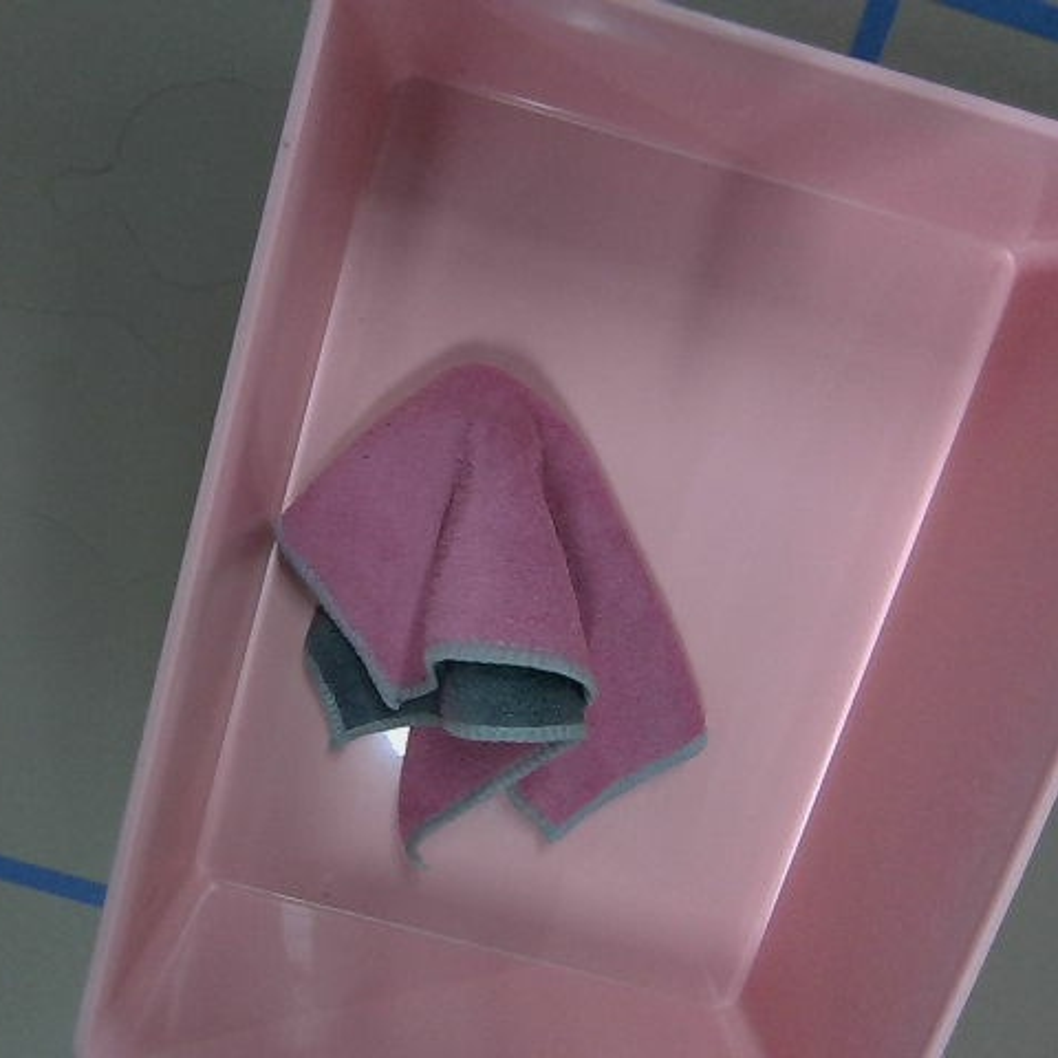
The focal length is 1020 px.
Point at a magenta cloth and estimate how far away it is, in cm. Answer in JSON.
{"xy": [461, 538], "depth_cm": 31.1}
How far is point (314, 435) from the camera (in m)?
0.359
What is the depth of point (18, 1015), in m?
0.410
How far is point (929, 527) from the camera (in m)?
0.357
